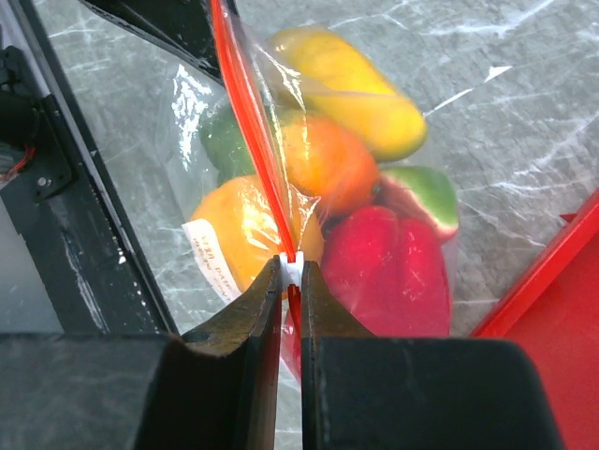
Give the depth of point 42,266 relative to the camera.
The camera is 46 centimetres from point 42,266.
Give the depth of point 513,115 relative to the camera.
The camera is 34 centimetres from point 513,115.
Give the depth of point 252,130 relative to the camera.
The camera is 15 centimetres from point 252,130.
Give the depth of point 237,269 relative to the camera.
The camera is 17 centimetres from point 237,269.
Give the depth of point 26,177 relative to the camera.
The camera is 46 centimetres from point 26,177.
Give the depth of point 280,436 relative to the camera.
The camera is 39 centimetres from point 280,436.
